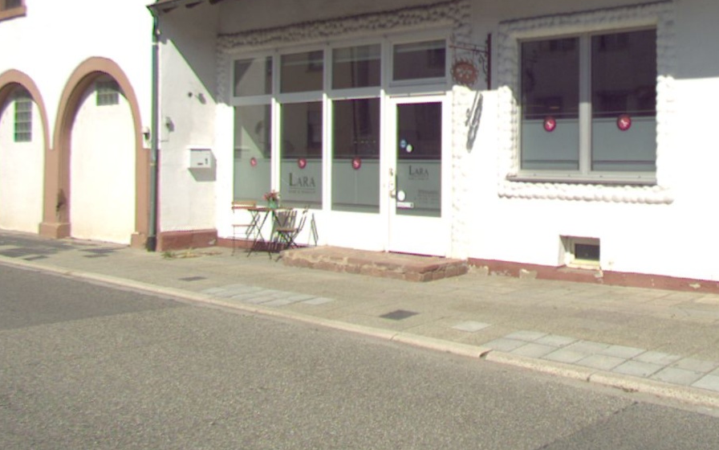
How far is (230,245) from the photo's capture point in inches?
547

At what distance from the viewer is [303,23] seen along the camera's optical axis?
1240 centimetres

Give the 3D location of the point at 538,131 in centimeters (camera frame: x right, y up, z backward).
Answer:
(218, 110, -957)

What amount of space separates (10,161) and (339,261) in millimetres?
10289

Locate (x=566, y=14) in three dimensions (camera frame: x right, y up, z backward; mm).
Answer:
(2401, 2387, -8959)

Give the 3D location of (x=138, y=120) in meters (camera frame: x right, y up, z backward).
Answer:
(-3.61, 1.72, -14.04)

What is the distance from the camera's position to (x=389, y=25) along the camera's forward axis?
11.0 m

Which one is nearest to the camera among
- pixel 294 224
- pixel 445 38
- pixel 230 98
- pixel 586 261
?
pixel 586 261

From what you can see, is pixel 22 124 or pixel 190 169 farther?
pixel 22 124

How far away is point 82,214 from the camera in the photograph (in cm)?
1598

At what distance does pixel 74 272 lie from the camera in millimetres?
12030

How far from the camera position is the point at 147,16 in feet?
44.8

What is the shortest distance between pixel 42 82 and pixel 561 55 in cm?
1006

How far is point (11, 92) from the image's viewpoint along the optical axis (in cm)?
1800

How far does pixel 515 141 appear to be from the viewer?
9761mm

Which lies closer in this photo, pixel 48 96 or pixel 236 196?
pixel 236 196

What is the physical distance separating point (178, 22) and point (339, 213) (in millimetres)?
4344

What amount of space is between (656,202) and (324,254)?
4.87 m

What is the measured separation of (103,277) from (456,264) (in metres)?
4.66

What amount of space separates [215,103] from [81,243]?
3839 millimetres

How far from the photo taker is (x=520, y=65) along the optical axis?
31.8 feet

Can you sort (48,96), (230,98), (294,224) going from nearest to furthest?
1. (294,224)
2. (230,98)
3. (48,96)

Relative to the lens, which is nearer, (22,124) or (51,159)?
(51,159)
